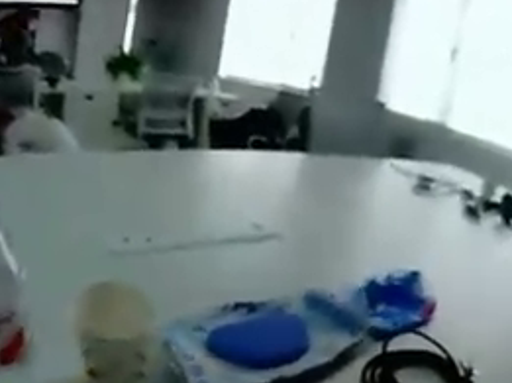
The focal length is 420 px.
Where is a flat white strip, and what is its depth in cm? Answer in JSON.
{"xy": [191, 236], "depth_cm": 63.4}
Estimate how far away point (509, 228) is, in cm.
101.7
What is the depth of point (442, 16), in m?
2.306
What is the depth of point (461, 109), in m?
2.343
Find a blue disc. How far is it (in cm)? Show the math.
Location: (257, 342)
Opposite edges: (204, 340), (308, 340)
Apparent size = 308 - 204 = 104 px
True size ~ 10.2 cm
Depth = focal length * true size / apparent size = 420 * 10.2 / 104 = 41.2 cm
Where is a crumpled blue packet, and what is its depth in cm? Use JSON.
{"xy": [389, 299], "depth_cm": 50.8}
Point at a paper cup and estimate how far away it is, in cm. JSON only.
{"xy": [118, 342], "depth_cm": 26.7}
